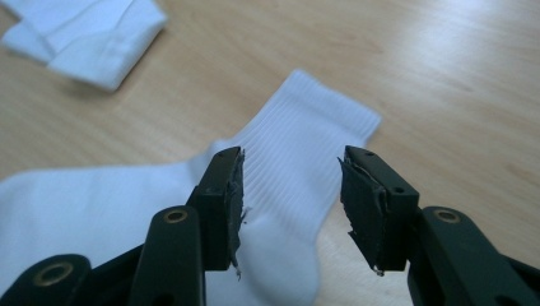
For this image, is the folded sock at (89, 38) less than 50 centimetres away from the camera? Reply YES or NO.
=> YES
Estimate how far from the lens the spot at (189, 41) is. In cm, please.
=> I'd say 22.0 centimetres.
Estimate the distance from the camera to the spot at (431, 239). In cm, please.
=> That's 6.2 centimetres.
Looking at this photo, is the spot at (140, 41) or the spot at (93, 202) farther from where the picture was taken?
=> Farther: the spot at (140, 41)
